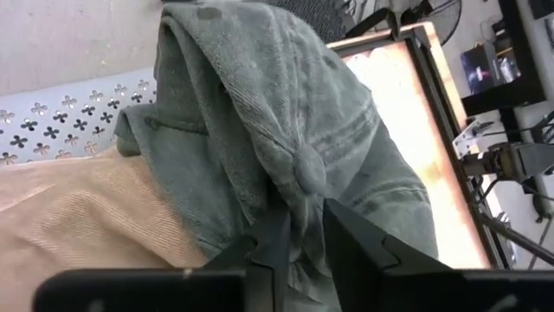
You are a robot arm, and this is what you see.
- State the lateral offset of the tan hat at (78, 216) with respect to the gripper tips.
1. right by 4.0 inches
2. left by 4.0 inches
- 2
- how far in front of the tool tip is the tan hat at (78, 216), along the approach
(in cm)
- 1.4 centimeters
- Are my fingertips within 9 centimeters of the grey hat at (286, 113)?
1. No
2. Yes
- 2
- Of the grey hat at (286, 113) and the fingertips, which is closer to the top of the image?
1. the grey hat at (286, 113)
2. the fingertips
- 1
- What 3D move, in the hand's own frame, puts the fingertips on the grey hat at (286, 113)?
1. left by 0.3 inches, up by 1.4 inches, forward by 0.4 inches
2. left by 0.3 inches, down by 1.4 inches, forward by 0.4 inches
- 1
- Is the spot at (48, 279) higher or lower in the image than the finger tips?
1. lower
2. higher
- 1
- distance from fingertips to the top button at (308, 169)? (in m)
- 0.016 meters
